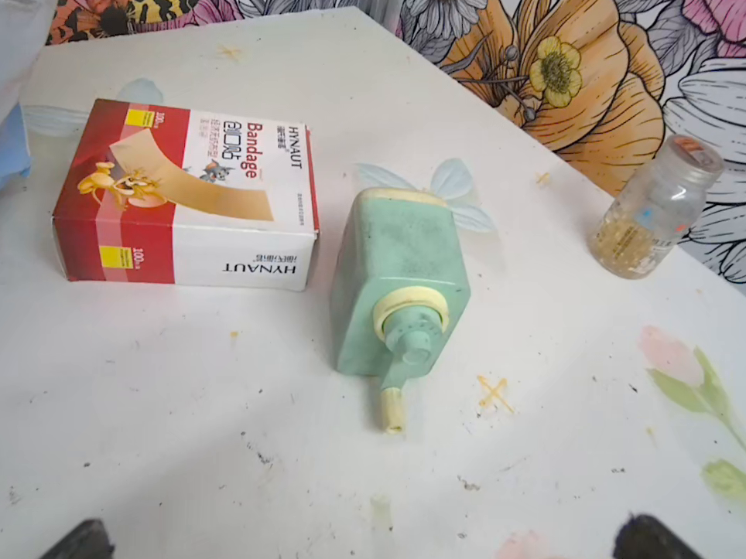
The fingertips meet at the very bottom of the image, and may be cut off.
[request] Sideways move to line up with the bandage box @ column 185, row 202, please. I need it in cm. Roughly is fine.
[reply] 10 cm left
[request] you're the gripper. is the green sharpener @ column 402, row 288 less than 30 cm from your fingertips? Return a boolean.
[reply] true
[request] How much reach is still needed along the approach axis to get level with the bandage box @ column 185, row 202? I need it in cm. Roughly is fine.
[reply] approx. 20 cm
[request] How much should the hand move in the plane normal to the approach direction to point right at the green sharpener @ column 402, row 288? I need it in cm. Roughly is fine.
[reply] 1 cm right; 3 cm down
